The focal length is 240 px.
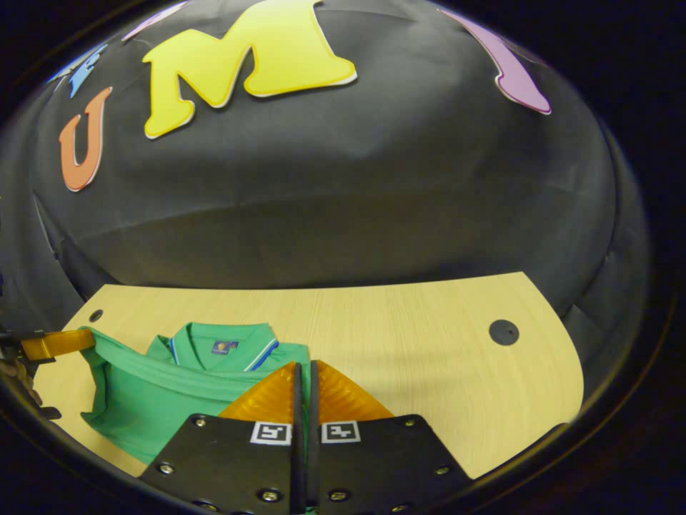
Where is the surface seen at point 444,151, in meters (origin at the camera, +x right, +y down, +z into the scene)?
(0.148, -0.165, 0.267)

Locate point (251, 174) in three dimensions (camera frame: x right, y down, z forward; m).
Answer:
(-0.125, -0.137, 0.288)

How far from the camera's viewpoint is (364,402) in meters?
0.088

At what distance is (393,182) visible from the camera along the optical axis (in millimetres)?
297

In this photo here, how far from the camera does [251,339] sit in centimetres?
29.0

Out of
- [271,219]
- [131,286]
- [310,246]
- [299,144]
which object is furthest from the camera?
[131,286]

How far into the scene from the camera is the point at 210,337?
0.291 meters

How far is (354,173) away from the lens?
0.954 ft

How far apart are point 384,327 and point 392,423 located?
25.7 centimetres

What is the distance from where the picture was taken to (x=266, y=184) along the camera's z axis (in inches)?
11.71

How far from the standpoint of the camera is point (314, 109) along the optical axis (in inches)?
9.48

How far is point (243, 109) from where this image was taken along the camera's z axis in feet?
0.770

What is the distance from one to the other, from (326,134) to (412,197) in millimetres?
155

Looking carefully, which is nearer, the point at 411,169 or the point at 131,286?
the point at 411,169

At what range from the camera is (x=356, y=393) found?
9.6 cm

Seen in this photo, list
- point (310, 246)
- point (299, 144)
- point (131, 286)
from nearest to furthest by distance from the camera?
point (299, 144), point (310, 246), point (131, 286)

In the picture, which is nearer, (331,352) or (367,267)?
(331,352)

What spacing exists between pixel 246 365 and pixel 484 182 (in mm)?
457

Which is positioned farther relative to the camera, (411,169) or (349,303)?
(349,303)

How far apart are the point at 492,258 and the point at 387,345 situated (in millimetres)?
275

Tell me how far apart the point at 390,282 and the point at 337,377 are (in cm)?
30.8

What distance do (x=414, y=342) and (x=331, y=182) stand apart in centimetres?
27.1

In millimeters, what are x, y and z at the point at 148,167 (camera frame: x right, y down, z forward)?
(-331, -191, 263)
